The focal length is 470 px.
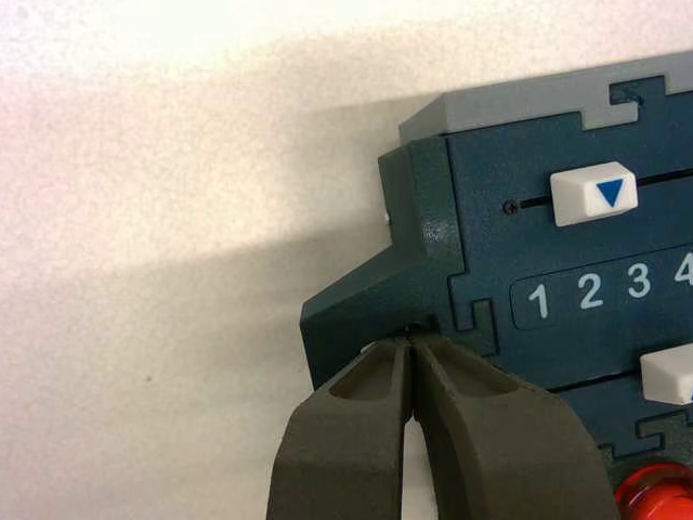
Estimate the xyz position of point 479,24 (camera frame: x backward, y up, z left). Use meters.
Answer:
(-0.177, 0.091, -0.051)

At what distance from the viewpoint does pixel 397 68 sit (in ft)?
0.597

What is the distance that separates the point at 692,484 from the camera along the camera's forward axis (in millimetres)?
145

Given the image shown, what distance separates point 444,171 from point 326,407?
0.242ft

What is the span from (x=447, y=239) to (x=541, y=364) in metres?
0.050

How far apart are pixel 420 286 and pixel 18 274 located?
159 mm

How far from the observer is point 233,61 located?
0.585ft

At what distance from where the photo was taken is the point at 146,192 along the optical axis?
18.6 cm

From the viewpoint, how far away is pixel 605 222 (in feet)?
0.434

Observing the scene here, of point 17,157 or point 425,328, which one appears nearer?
point 425,328

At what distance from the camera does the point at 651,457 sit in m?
0.147

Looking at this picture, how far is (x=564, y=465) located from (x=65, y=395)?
0.200m

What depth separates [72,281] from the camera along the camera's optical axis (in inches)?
7.54

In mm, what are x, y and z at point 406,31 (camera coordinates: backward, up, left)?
(-178, 87, -23)

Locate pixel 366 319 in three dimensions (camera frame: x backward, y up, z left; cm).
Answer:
(-13.5, -1.7, -0.6)

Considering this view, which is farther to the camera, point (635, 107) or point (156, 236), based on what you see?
point (156, 236)

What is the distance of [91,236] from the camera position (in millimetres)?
189

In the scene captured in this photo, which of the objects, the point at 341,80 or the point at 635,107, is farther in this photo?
the point at 341,80

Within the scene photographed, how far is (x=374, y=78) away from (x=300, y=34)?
0.104ft

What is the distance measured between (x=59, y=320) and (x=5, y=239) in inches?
1.42

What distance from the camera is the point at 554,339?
13.8cm
